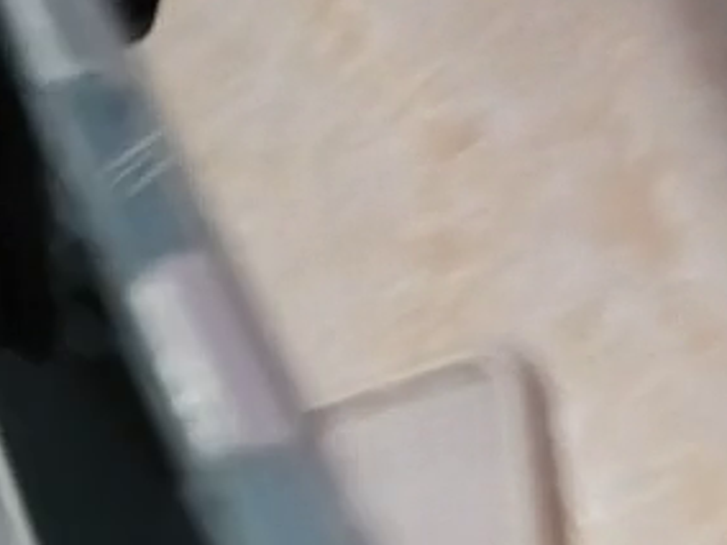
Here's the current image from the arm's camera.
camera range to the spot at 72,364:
0.157 metres.
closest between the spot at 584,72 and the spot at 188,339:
The spot at 188,339.
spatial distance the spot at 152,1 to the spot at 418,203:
0.165 metres.
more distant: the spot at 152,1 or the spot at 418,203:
The spot at 418,203.
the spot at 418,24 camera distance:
0.402 metres.
